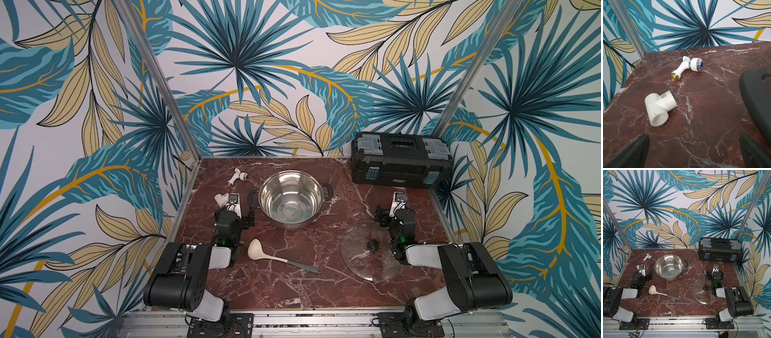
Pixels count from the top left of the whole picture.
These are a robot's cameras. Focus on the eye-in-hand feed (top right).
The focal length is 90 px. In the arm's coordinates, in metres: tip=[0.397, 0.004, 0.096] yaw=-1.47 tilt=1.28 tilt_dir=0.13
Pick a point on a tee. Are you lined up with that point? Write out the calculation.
Tee: at (660, 108)
Going straight down, the gripper lands at: (698, 156)
Error right in the picture ~ -0.070 m
Error up in the picture ~ 0.069 m
Picture right, in the arm's axes = (cos(yaw), sin(yaw)) = (cos(-1.47), sin(-1.47)) = (0.101, -0.995)
Picture up, in the arm's axes = (-sin(yaw), cos(yaw)) = (0.995, 0.101)
Move = error right * picture right + error up * picture up = -0.070 * (0.101, -0.995) + 0.069 * (0.995, 0.101) = (0.062, 0.077) m
Goal = tip + move = (0.397, 0.004) + (0.062, 0.077) = (0.459, 0.081) m
Length of the move = sqrt(0.062**2 + 0.077**2) = 0.099 m
Lined up (within 0.02 m)? 0.099 >= 0.02, so no
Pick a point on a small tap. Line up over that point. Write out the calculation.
Small tap: at (688, 66)
Going straight down, the gripper lands at: (698, 156)
Error right in the picture ~ -0.024 m
Error up in the picture ~ 0.207 m
Picture right, in the arm's axes = (cos(yaw), sin(yaw)) = (cos(-1.47), sin(-1.47)) = (0.101, -0.995)
Picture up, in the arm's axes = (-sin(yaw), cos(yaw)) = (0.995, 0.101)
Move = error right * picture right + error up * picture up = -0.024 * (0.101, -0.995) + 0.207 * (0.995, 0.101) = (0.204, 0.045) m
Goal = tip + move = (0.397, 0.004) + (0.204, 0.045) = (0.601, 0.049) m
Length of the move = sqrt(0.204**2 + 0.045**2) = 0.209 m
Lined up before moving (within 0.02 m)? 0.209 >= 0.02, so no
